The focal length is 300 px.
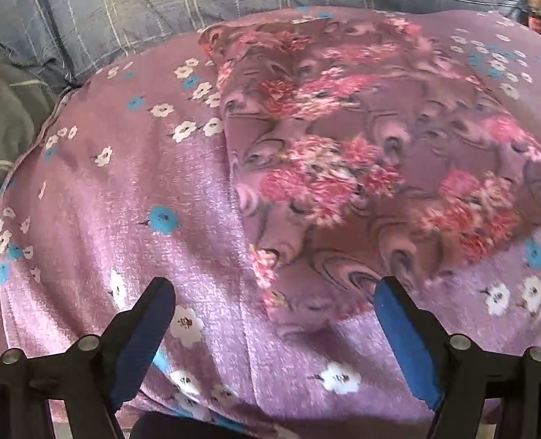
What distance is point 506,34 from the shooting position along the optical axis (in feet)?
1.123

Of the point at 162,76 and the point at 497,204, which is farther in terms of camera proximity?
the point at 162,76

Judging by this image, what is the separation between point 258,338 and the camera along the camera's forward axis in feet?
0.511

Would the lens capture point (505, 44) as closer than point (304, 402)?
No

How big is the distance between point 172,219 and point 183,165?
0.048m

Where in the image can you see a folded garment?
(368, 168)

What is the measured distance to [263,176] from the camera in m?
0.162

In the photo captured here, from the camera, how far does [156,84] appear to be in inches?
12.15

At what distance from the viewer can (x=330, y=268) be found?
5.55 inches

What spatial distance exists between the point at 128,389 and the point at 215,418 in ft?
0.335

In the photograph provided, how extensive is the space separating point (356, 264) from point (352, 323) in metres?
0.036

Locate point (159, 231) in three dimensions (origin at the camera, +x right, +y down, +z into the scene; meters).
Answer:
(-0.073, 0.008, 0.192)

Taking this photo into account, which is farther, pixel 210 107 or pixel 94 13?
pixel 94 13

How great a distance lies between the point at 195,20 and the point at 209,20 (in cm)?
2.5

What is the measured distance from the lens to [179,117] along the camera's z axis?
0.850ft

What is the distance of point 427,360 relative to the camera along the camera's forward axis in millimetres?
65

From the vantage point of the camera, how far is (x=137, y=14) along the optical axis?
16.17 inches

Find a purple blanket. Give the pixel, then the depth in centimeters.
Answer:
(132, 192), 21.1 centimeters

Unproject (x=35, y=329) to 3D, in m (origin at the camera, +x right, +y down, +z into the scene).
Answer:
(-0.180, 0.087, 0.168)
